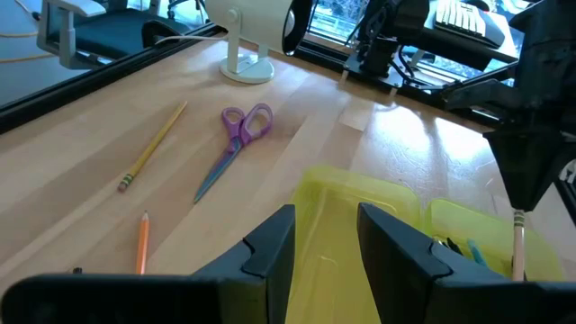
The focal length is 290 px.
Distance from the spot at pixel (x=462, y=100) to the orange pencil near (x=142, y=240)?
roughly 32.6 centimeters

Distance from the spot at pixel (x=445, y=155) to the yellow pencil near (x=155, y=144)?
roughly 45.3 centimeters

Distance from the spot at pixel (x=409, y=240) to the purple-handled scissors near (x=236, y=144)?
roughly 34.0 centimeters

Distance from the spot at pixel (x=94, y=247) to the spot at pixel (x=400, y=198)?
roughly 32.7 centimeters

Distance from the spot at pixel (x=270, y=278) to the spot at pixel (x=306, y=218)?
roughly 27.4 centimeters

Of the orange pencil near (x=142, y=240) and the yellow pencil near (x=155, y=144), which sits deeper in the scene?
the yellow pencil

